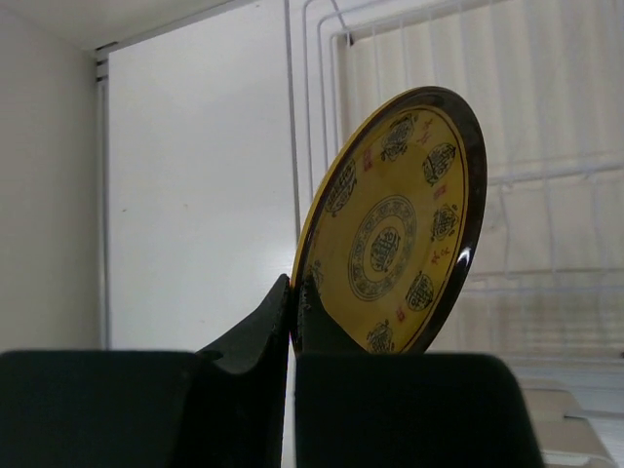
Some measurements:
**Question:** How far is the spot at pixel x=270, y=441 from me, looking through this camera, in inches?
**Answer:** 3 in.

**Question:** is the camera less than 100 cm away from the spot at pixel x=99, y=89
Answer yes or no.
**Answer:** Yes.

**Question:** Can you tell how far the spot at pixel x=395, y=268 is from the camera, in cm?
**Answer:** 21 cm.

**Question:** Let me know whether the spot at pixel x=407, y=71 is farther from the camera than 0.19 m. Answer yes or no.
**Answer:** Yes.

